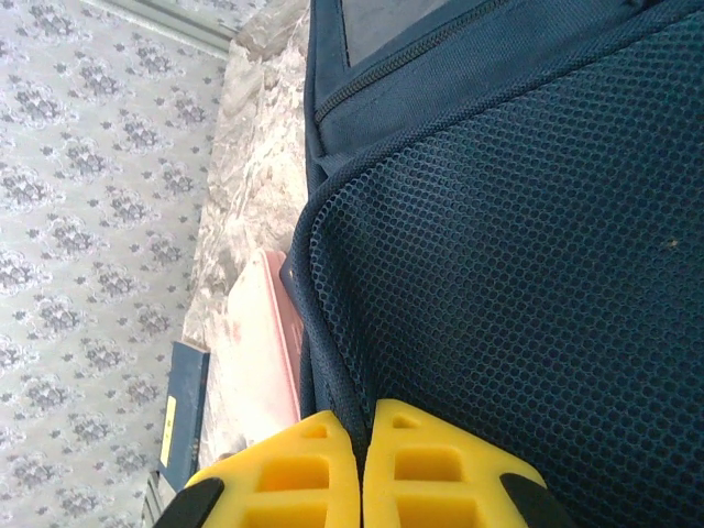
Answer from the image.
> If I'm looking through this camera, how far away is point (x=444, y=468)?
about 7.1cm
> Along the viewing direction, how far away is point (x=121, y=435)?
about 67.0cm
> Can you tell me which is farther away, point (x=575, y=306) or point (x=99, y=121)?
point (x=99, y=121)
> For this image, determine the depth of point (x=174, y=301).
about 70.0cm
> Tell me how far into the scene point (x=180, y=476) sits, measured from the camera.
about 55.7cm
